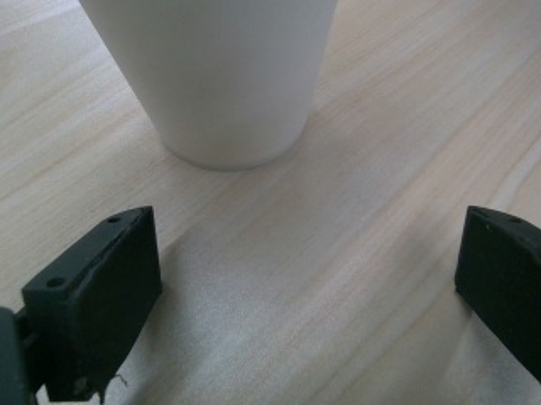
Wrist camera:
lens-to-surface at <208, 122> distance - 10 cm
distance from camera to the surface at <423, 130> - 13 cm
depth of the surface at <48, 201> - 12 cm
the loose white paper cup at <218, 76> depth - 9 cm
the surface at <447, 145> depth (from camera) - 13 cm
